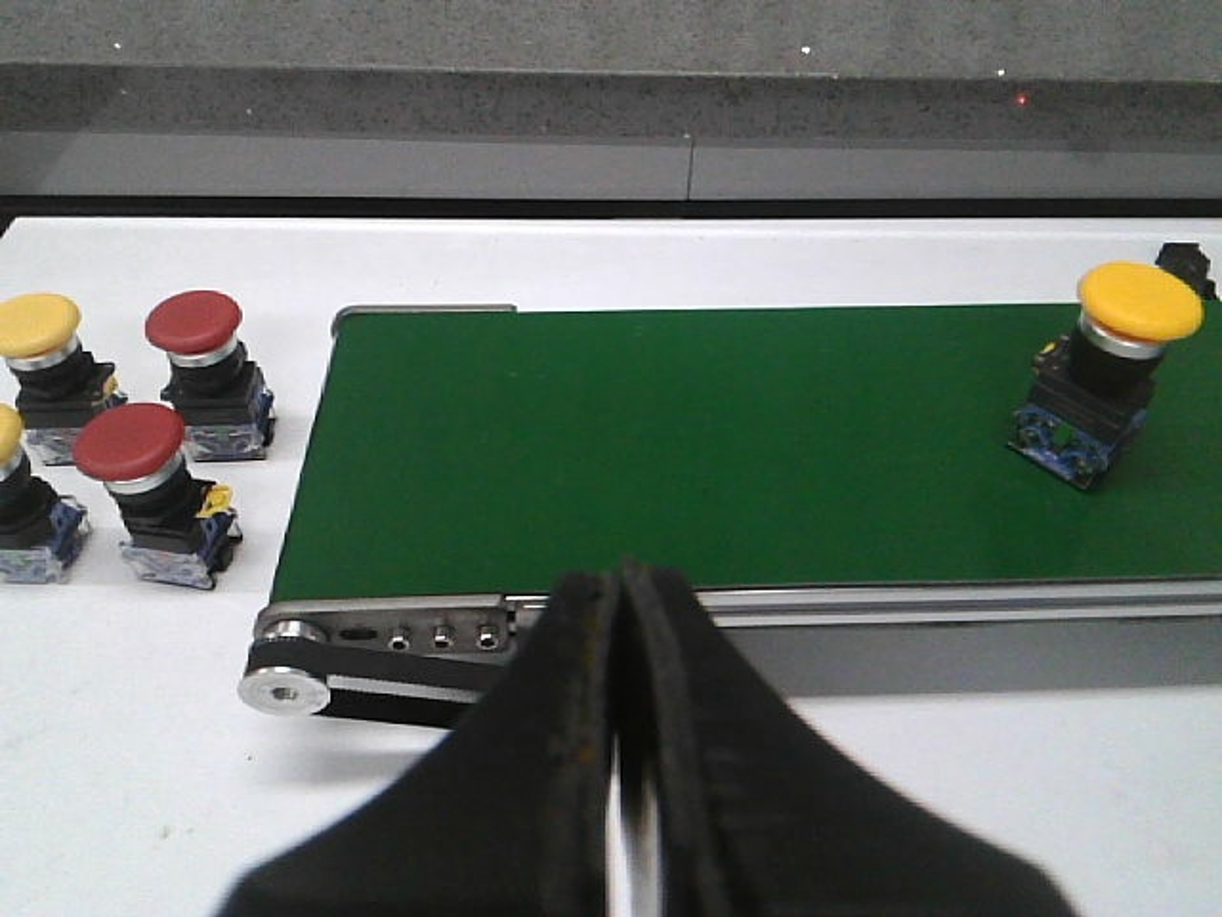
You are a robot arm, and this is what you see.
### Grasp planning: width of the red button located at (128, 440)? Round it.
Approximately 4 centimetres.

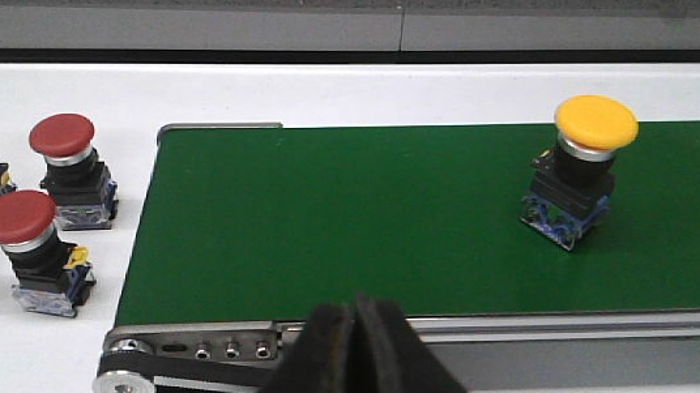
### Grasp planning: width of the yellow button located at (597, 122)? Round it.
Approximately 4 centimetres.

